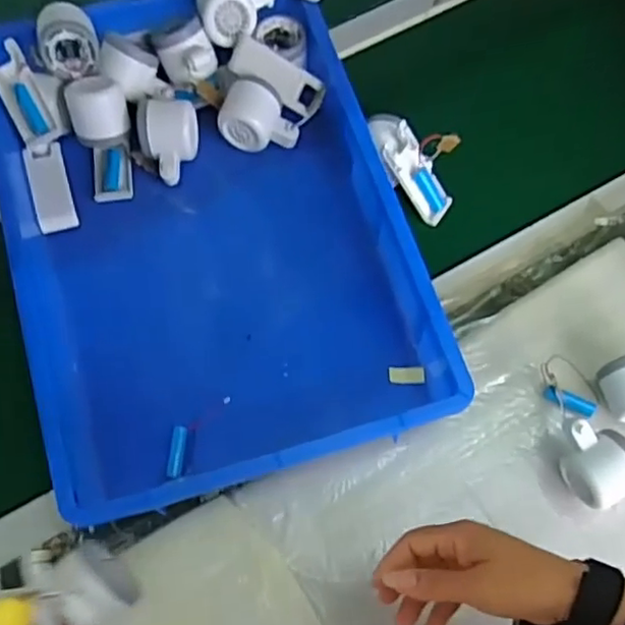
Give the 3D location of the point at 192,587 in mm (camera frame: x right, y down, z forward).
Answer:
(-108, 247, 534)

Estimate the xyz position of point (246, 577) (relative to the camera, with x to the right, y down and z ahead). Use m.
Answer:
(-0.060, 0.239, 0.538)

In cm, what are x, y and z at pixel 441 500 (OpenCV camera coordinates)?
(12.3, 18.0, 57.9)

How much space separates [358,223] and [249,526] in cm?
33.5

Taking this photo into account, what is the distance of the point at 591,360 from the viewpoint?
620 millimetres

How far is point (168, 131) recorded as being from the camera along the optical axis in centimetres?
70.2

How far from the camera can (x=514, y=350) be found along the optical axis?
0.641m

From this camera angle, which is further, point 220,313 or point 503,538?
point 220,313

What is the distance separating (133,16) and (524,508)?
26.10 inches

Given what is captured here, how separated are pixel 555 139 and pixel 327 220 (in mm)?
380

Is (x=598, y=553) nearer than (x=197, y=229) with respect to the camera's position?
Yes

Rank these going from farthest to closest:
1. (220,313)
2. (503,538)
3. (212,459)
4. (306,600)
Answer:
(220,313)
(212,459)
(306,600)
(503,538)

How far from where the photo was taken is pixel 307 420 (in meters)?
0.602

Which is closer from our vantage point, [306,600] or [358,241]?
[306,600]

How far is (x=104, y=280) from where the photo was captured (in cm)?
66.1

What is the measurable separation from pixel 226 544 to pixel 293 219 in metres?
0.351

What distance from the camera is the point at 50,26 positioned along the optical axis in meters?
0.708

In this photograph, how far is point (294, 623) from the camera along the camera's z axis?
20.54 inches

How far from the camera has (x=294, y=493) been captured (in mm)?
567

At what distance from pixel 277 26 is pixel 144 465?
0.497 m

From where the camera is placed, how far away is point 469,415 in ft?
1.996

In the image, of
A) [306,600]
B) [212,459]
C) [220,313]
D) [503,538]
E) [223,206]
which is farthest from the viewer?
[223,206]

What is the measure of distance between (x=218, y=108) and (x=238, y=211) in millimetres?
114
